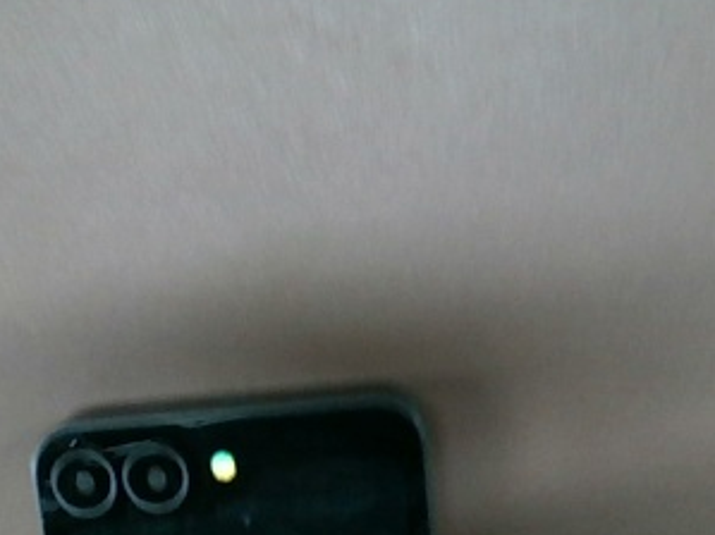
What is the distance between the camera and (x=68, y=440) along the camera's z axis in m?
0.161

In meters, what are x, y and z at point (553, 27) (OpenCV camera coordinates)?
(0.034, -0.042, 0.169)

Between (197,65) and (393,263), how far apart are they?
51 mm

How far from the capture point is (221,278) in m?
0.172

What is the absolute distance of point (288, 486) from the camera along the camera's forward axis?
6.36 inches

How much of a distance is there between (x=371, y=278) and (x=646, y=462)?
62 mm

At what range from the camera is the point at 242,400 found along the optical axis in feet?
0.571

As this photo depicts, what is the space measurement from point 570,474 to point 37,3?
0.132 metres

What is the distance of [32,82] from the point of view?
169mm

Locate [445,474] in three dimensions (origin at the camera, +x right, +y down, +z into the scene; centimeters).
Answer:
(1.7, 3.9, 17.6)

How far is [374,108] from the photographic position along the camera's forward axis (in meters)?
0.170

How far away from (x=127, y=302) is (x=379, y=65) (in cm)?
6.4

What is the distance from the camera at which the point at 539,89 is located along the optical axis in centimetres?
16.9

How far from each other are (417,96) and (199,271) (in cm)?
5.1

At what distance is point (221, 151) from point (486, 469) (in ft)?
0.254

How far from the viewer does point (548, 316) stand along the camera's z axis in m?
0.173

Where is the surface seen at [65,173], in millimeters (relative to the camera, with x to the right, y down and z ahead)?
(-54, -18, 171)

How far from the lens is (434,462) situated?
0.176 meters
